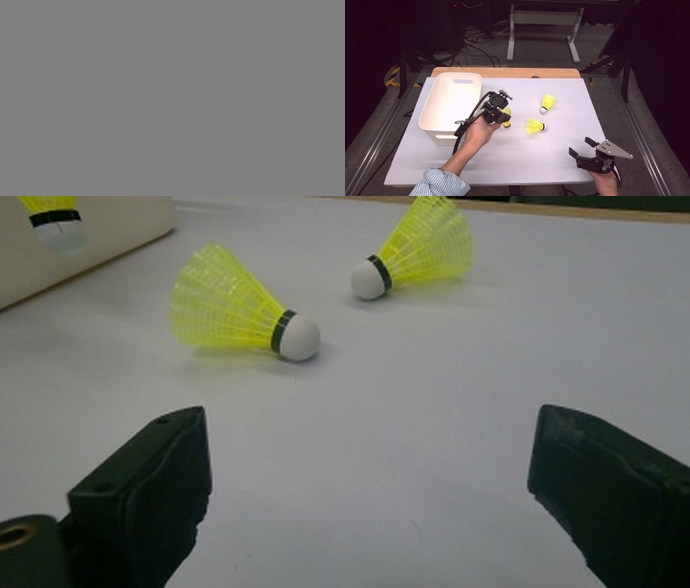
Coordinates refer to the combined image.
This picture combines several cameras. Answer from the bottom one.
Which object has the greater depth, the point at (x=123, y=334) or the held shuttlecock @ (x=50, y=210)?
Farther: the point at (x=123, y=334)
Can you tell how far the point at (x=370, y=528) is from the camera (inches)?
That's 6.0 inches.
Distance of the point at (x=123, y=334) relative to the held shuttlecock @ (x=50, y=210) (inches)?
Somewhere around 3.3 inches.
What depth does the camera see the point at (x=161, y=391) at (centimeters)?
It's about 22.7 centimeters away.
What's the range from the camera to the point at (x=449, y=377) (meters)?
That's 0.218 meters.
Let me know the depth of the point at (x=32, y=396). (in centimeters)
The point at (x=32, y=396) sits about 23.1 centimeters away.
